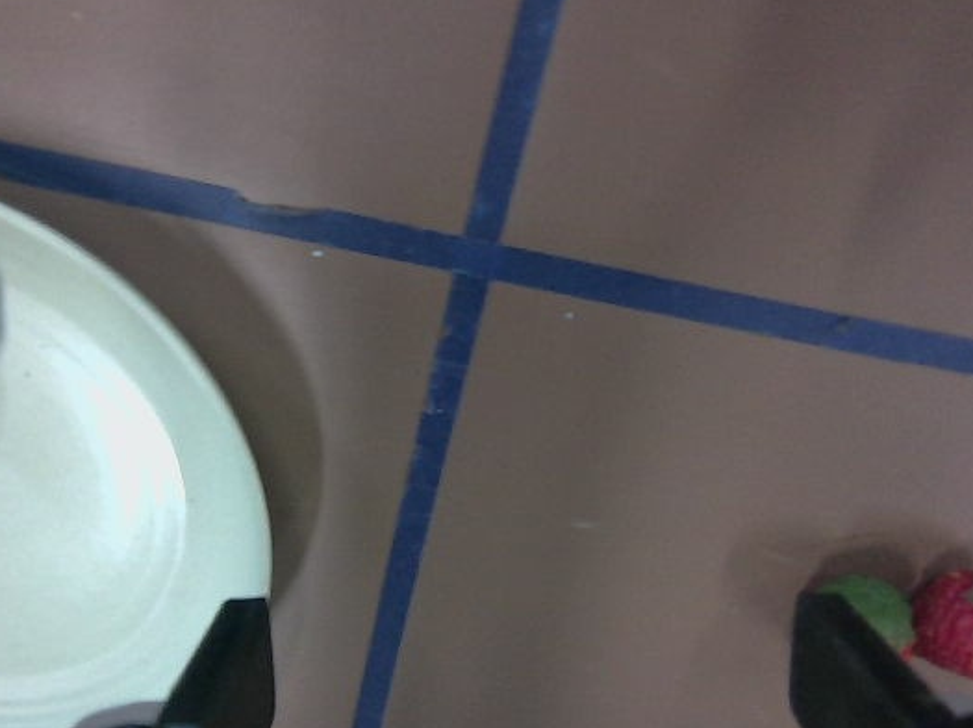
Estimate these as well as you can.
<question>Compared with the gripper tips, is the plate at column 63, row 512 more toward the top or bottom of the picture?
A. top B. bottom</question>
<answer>A</answer>
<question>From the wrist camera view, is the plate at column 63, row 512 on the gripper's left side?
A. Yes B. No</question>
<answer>A</answer>
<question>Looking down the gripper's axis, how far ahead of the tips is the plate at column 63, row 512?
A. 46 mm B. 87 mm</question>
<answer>B</answer>
